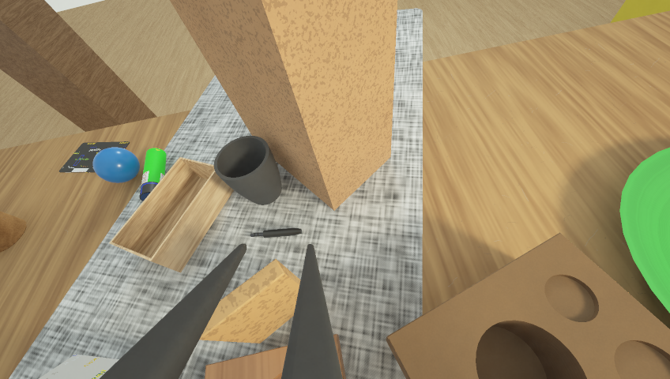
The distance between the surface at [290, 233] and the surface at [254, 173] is 6.4 centimeters.
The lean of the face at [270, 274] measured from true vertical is 90°.
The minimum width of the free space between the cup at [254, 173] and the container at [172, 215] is 1.4 centimeters.
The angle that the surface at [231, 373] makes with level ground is 0°.
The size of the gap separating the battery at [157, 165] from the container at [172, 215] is 2.2 centimeters.
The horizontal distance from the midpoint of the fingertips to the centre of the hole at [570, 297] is 15.5 centimeters.
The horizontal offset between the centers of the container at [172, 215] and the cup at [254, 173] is 8.4 centimeters.
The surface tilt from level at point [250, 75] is 90°.
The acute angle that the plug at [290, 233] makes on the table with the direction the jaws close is 1°.
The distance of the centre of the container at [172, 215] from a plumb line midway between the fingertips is 15.4 centimeters.
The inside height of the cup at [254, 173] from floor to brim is 5.3 centimeters.
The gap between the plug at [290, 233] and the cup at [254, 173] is 2.9 centimeters.
